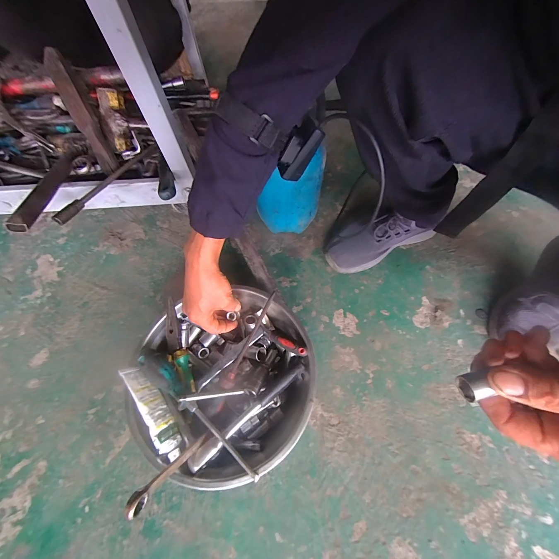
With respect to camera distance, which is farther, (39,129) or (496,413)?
(39,129)

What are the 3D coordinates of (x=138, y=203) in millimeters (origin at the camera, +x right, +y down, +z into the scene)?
(-286, -154, 527)

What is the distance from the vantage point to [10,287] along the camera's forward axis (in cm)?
53.0

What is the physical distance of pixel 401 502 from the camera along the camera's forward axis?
1.200ft

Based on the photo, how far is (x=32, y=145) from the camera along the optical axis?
553 mm

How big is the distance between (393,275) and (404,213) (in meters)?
0.134

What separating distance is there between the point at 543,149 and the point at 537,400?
26.8 centimetres

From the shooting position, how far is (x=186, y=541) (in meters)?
0.351

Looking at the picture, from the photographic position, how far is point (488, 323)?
0.472 metres

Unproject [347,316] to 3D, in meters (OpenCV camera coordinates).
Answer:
(0.129, 0.071, 0.493)

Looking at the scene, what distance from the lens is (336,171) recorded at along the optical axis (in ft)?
2.235

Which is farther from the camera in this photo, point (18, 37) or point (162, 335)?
point (18, 37)

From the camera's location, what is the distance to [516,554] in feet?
1.108

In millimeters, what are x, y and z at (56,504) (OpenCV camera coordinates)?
(-319, 322, 372)

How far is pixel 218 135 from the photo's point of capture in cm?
27.0

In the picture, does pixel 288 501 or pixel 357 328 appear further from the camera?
pixel 357 328

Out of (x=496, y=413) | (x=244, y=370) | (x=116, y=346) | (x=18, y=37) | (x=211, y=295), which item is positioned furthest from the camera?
(x=18, y=37)

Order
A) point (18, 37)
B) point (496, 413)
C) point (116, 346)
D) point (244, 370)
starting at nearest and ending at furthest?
point (496, 413)
point (244, 370)
point (116, 346)
point (18, 37)

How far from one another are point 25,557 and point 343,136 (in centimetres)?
101.8

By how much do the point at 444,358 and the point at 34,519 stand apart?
26.40 inches

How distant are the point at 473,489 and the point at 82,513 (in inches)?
21.88

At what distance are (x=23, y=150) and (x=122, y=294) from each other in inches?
14.96

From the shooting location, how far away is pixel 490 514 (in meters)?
0.358
